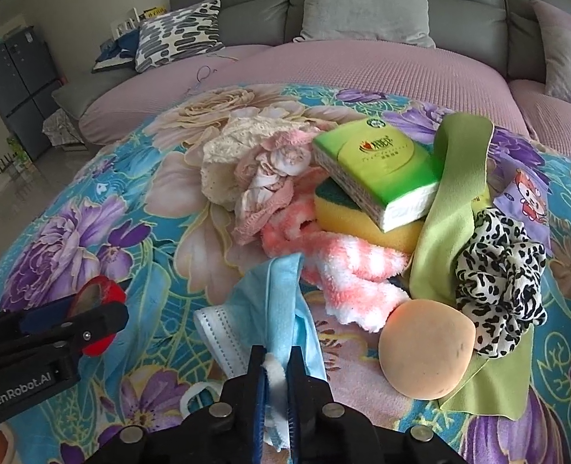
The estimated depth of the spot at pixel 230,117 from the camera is 36.4 cm.
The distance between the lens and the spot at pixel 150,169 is 31.1 cm.
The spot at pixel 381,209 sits 12.0 cm from the camera.
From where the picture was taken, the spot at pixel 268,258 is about 19.7 cm away.
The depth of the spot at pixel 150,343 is 16.4 cm.
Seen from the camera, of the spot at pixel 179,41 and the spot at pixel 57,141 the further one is the spot at pixel 57,141.
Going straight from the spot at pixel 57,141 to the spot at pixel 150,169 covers 286.1 cm.
